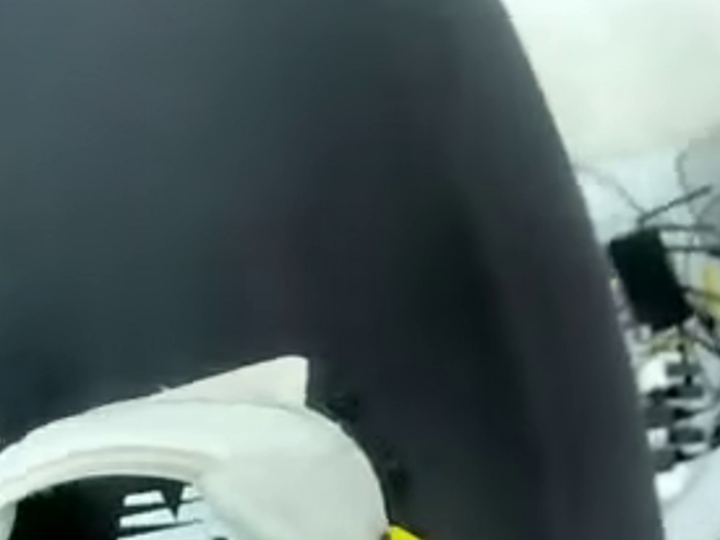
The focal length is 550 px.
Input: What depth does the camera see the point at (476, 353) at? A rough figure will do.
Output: 12 in.
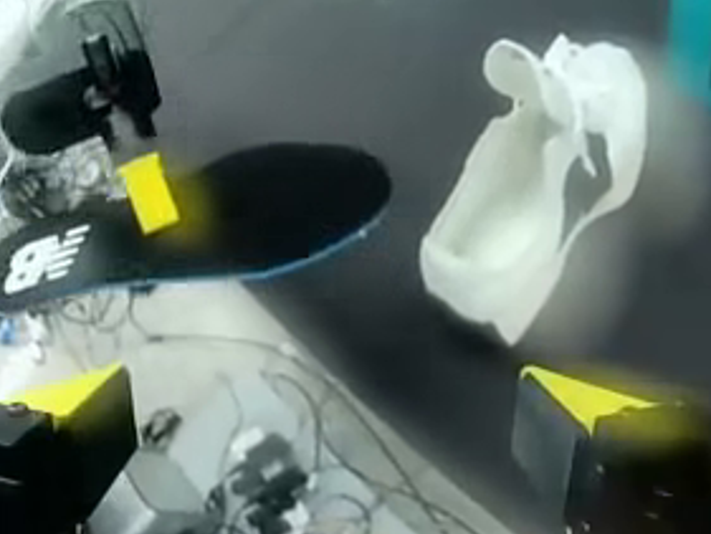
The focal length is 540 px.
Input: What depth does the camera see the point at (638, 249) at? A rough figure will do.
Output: 15 in.
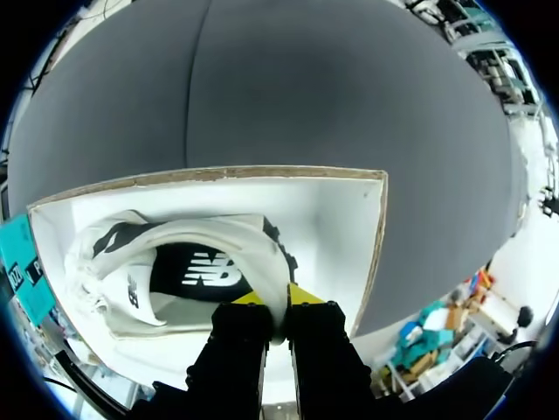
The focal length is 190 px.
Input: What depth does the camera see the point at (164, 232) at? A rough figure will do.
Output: 5 in.
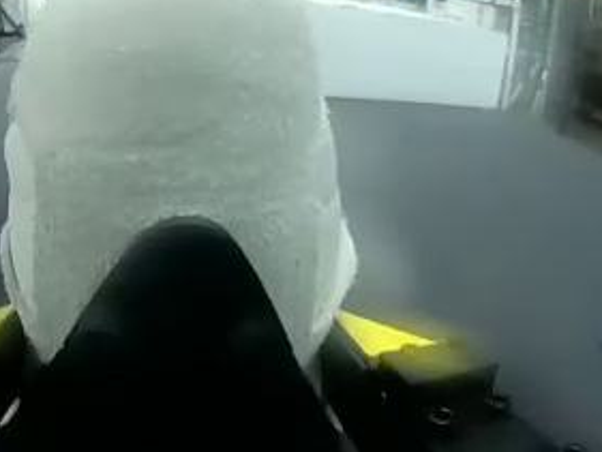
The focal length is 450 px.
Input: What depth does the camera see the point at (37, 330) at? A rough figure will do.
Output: 3 in.
